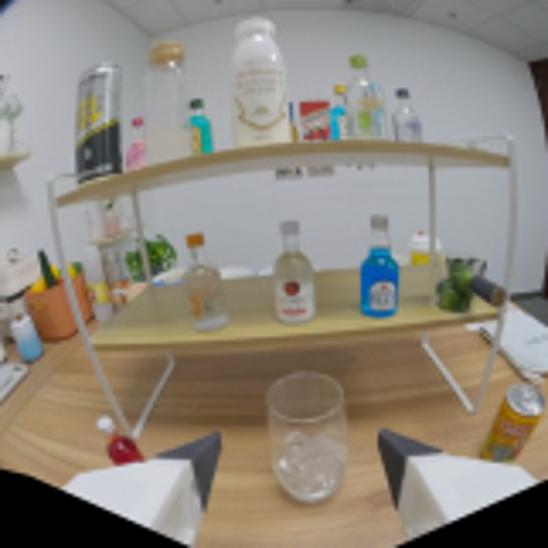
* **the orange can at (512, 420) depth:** 191 mm
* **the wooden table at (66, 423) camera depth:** 352 mm
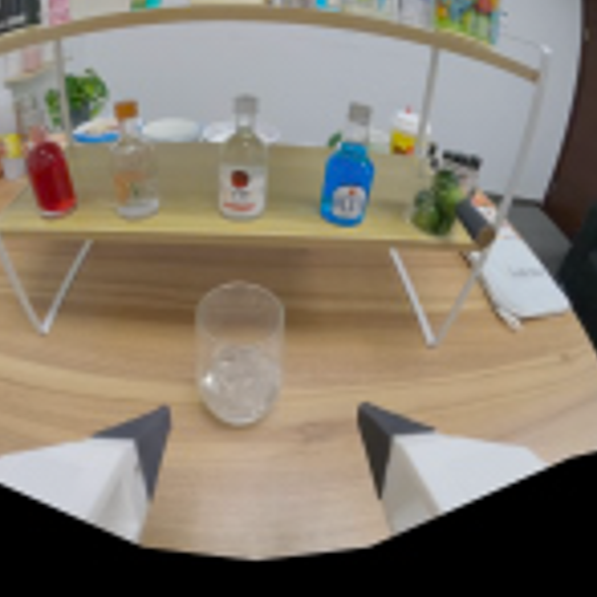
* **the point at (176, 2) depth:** 1301 mm
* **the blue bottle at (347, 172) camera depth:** 260 mm
